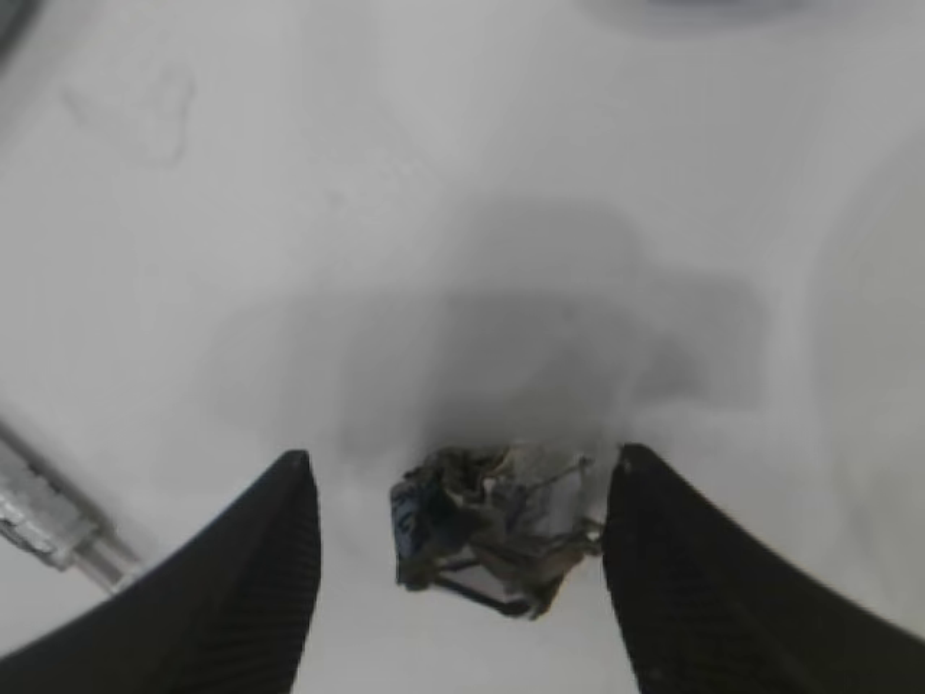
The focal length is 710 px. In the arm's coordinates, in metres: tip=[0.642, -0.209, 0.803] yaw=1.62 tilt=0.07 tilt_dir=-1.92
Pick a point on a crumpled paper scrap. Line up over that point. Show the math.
Crumpled paper scrap: at (492, 528)
Going straight down, the gripper lands at: (458, 469)
Offset right in the image ≈ 0.006 m
Offset up in the image ≈ -0.005 m
Image right, in the arm's axes = (cos(yaw), sin(yaw)) = (cos(1.62), sin(1.62)) = (-0.049, 0.999)
Image up, in the arm's axes = (-sin(yaw), cos(yaw)) = (-0.999, -0.049)
Move = offset right × image right + offset up × image up = 0.006 × (-0.049, 0.999) + (-0.005) × (-0.999, -0.049) = (0.005, 0.006) m
New position = tip + move = (0.642, -0.209) + (0.005, 0.006) = (0.647, -0.203) m
Length of the move = √(0.005² + 0.006²) = 0.008 m
Already lined up (within 0.02 m)? 0.008 < 0.02, so yes
